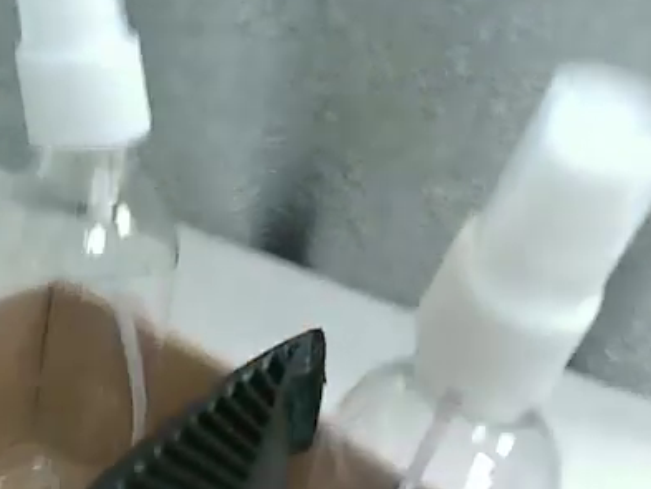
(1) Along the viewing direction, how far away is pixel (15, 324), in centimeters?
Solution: The depth of pixel (15, 324) is 20.2 cm.
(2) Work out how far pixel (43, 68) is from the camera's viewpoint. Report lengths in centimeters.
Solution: Relative to the camera, pixel (43, 68) sits at a depth of 14.5 cm.
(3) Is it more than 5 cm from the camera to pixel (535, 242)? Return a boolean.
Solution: True
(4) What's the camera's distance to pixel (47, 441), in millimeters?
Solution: In this image, the depth of pixel (47, 441) is roughly 226 mm.
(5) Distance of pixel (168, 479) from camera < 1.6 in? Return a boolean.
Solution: False
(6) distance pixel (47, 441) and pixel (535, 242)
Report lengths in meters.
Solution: A string stretched from pixel (47, 441) to pixel (535, 242) would measure 0.177 m.
